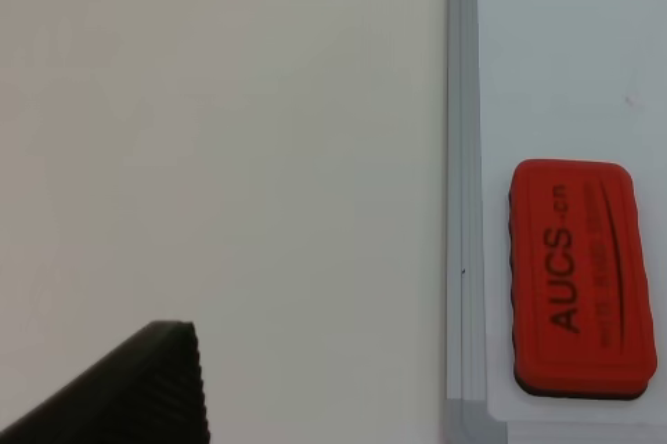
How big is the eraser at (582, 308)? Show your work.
Real size ≈ 11.2 cm
Edge pixels: (575, 161), (587, 397)
Size in the image = √((587 - 575)² + (397 - 161)²) = 236 px
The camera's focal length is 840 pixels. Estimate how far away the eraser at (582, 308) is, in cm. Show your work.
Depth = focal length × real size / size in the image = 840 × 11.2 / 236 = 39.9 cm
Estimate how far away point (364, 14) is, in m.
0.494
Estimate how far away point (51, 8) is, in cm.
48.1
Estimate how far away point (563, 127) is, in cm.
44.8
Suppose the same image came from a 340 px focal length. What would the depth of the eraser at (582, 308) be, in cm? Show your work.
Depth = focal length × real size / size in the image = 340 × 11.2 / 236 = 16.1 cm
